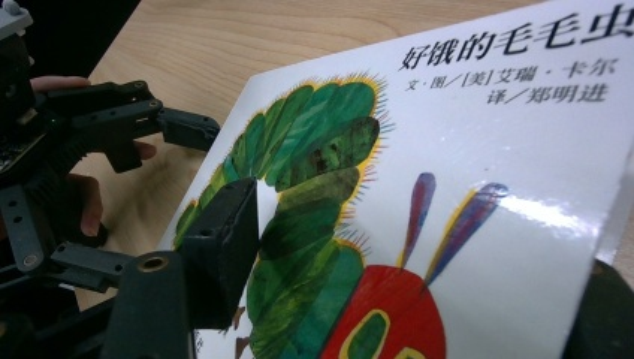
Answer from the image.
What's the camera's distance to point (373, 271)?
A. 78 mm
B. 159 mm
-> A. 78 mm
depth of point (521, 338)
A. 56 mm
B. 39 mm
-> A. 56 mm
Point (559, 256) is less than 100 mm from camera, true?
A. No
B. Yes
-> B. Yes
